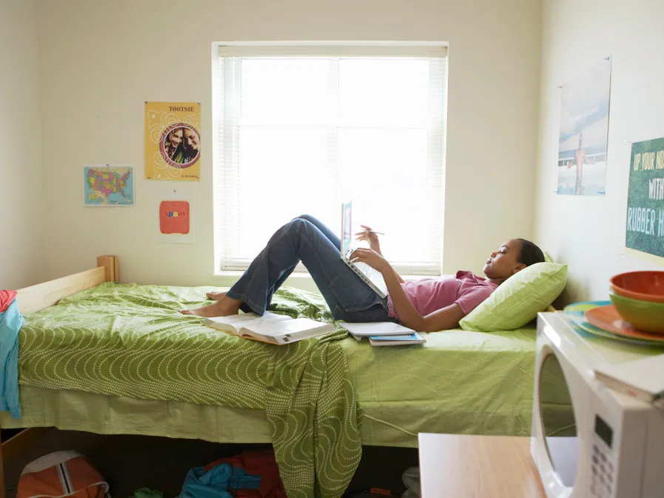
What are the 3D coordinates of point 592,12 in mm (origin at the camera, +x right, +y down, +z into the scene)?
(969, -883, 1946)

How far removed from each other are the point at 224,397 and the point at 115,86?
196cm

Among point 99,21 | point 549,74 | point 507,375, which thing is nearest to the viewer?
point 507,375

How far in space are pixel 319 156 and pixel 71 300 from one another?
1.43 meters

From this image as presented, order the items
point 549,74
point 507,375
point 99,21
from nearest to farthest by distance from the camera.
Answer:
1. point 507,375
2. point 549,74
3. point 99,21

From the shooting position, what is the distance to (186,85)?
2928mm

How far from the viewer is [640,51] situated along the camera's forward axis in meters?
1.55

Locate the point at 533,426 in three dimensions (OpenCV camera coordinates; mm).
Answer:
(402, 354, 1049)

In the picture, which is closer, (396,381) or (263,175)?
(396,381)

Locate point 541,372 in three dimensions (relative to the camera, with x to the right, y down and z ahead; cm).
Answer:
(40, 24, 100)

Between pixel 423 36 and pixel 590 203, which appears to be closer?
pixel 590 203

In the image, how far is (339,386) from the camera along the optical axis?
1.75 meters

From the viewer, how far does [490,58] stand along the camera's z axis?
8.86ft

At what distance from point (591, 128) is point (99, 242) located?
8.32 ft

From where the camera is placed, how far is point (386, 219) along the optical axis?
3038 mm

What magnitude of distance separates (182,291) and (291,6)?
156 cm

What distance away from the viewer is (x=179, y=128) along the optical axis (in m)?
2.94

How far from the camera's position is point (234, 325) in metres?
1.96

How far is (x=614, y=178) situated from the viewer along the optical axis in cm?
172

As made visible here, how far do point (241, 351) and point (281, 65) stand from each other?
5.96 ft

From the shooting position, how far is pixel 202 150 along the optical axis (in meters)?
2.93

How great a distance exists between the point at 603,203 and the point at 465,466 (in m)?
1.19
